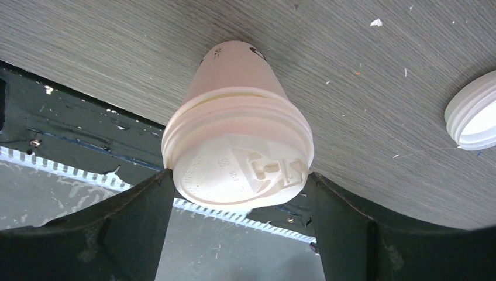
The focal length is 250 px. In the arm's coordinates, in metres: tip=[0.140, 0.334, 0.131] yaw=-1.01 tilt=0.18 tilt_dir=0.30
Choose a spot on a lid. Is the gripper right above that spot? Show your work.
Lid: at (471, 109)
Spot straight below the gripper: (239, 174)
Error right in the picture ~ 0.229 m
Error up in the picture ~ -0.021 m, after correcting for the viewing angle (in raw pixels, the point is above the landing spot)
Picture right, in the arm's axes = (cos(yaw), sin(yaw)) = (cos(-1.01), sin(-1.01)) = (0.532, -0.847)
Picture up, in the arm's axes = (-sin(yaw), cos(yaw)) = (0.847, 0.532)
Move = error right * picture right + error up * picture up = 0.229 * (0.532, -0.847) + (-0.021) * (0.847, 0.532) = (0.104, -0.205) m
New position = tip + move = (0.140, 0.334) + (0.104, -0.205) = (0.244, 0.129) m
Length of the move = sqrt(0.104**2 + (-0.205)**2) = 0.230 m
Lined up (within 0.02 m)? 0.230 >= 0.02, so no
